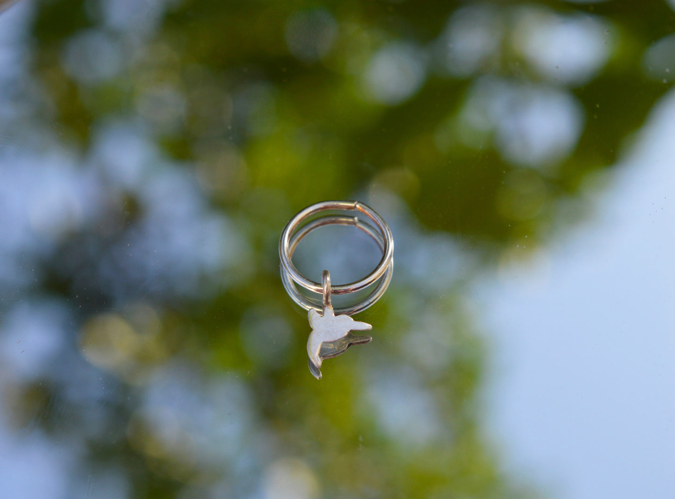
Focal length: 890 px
Seen from the camera, the hummingbird charm at (331, 331) lies at a depth of 4 inches.
